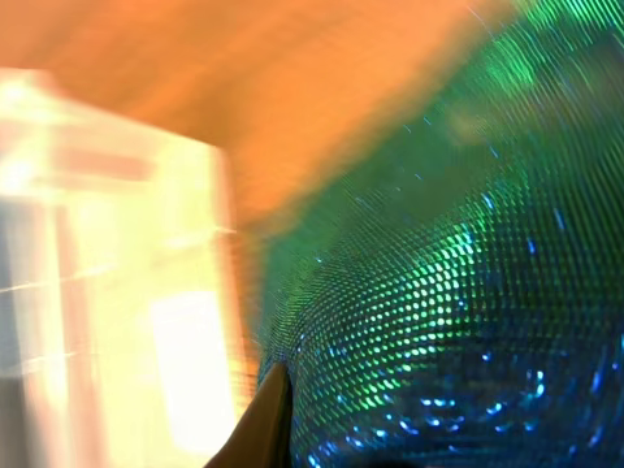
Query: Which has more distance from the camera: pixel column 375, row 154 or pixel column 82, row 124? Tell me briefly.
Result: Pixel column 82, row 124, by depth.
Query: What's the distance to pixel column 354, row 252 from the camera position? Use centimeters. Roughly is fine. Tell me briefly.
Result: Estimated at 24 cm.
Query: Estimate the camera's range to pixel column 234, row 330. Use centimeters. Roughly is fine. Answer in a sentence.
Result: It's about 32 cm away.
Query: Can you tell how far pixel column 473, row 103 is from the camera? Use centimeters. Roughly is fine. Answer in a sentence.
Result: I'd estimate 21 cm.
